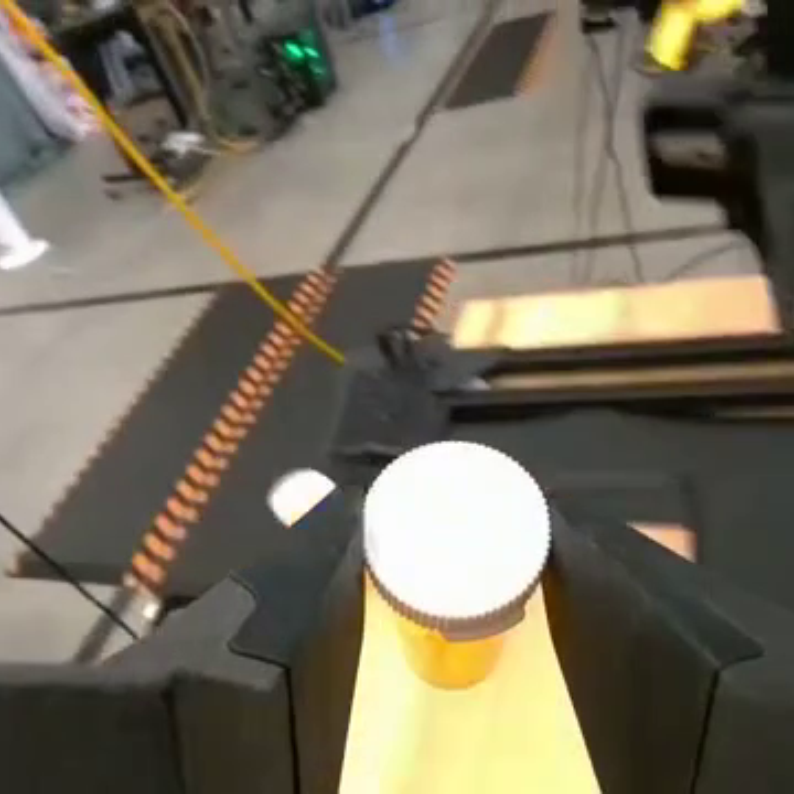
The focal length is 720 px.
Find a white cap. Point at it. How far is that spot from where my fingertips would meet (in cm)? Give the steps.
Where the fingertips would meet: pixel (451, 530), depth ~ 11.0 cm
White cap: pixel (455, 503), depth ~ 9.3 cm
Ahead = object depth - fingertip depth = 9.3 - 11.0 = -1.7 cm
Right of the fingertips ~ -0.1 cm
Down from the fingertips ~ -0.6 cm
Straight-line distance = sqrt(ahead**2 + right**2 + down**2) = sqrt((-1.7)**2 + (-0.1)**2 + (-0.6)**2) = 1.8 cm
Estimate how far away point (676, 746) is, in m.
0.064
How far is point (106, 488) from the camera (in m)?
2.106
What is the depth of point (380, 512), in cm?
9.4
